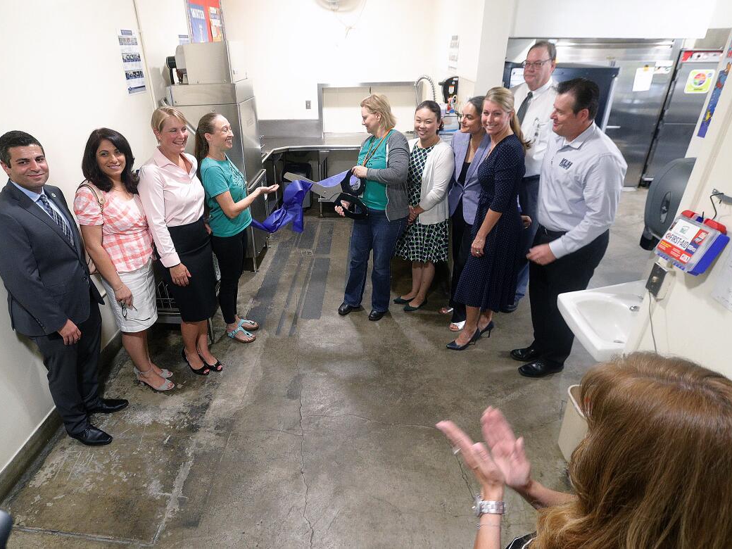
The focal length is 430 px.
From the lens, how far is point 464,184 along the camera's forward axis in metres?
2.83

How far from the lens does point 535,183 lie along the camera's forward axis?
2.96 meters

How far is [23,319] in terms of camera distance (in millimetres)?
1772

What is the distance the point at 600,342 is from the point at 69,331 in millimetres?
2269

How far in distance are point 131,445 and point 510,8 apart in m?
3.83

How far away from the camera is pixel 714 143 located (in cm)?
138

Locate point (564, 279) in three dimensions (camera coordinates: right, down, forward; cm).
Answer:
(108, 3, 234)

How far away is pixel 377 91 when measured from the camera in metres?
5.25

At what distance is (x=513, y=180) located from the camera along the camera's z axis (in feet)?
7.57

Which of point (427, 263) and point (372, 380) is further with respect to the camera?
point (427, 263)

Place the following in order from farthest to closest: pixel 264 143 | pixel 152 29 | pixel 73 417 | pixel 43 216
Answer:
1. pixel 264 143
2. pixel 152 29
3. pixel 73 417
4. pixel 43 216

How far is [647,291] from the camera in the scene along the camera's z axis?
66.4 inches

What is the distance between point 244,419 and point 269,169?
3242 millimetres

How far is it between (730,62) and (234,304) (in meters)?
3.03

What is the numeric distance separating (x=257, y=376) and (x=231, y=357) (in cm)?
28

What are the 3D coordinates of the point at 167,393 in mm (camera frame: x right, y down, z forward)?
(-1161, 699, 2496)

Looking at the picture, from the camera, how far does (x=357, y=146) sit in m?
4.80

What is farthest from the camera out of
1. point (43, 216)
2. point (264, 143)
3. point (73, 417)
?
point (264, 143)

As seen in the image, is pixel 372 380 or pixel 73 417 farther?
pixel 372 380

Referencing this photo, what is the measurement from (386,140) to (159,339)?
205 centimetres

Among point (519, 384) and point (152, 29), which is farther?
point (152, 29)

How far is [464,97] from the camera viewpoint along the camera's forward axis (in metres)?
3.85

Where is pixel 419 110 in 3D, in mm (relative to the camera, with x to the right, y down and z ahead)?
(335, -1024, 2669)
